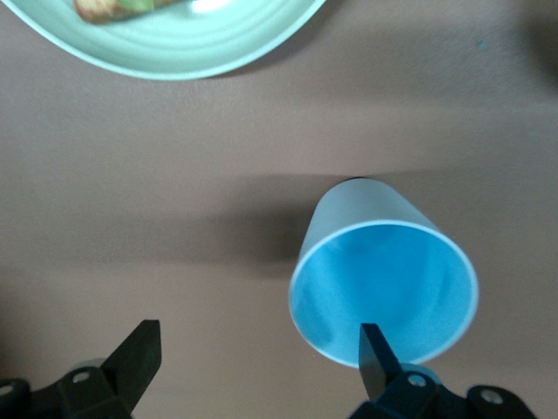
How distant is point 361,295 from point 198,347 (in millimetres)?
151

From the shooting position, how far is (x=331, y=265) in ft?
0.685

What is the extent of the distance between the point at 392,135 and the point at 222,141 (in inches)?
3.92

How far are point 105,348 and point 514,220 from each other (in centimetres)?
32.0

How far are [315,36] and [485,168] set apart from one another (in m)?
0.124

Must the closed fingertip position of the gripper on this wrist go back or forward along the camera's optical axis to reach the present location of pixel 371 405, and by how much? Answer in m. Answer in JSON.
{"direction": "back", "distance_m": 0.078}

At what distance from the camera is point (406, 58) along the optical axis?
17.7 centimetres

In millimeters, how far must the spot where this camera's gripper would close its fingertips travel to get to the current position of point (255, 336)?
104

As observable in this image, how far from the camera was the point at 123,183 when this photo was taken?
218 mm

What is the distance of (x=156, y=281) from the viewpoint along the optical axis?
9.75 inches

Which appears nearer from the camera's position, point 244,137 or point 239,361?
point 244,137

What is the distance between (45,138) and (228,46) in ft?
0.434

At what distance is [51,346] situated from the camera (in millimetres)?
282

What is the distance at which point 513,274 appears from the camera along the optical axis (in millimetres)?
224

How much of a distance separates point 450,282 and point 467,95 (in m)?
0.102

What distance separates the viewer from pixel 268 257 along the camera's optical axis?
233mm

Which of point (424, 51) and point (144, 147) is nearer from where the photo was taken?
point (424, 51)

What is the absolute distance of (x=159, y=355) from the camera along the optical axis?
15.2cm

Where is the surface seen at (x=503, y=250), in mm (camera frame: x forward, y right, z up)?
(218, 144, -24)

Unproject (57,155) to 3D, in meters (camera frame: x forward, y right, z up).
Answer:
(0.212, -0.142, 0.036)

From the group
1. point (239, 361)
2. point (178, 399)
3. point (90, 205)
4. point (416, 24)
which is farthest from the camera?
point (178, 399)

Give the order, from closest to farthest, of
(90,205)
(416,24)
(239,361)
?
(416,24), (90,205), (239,361)

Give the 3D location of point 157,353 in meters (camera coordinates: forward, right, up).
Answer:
(0.147, -0.054, -0.061)

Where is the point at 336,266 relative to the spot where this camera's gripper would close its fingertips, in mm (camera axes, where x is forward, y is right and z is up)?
(45, 44, 29)

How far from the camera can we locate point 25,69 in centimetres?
19.2

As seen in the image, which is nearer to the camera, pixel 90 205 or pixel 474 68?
pixel 474 68

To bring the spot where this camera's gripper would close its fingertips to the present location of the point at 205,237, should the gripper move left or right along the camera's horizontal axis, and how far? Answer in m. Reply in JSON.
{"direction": "left", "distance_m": 0.042}
